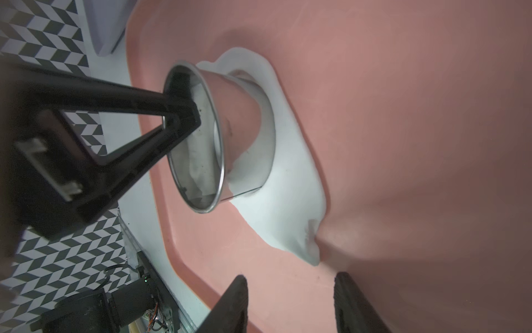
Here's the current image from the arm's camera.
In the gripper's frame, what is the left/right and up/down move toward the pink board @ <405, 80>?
right by 39 mm; up by 86 mm
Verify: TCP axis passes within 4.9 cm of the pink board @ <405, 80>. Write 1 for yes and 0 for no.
0
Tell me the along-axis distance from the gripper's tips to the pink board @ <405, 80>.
~8 mm
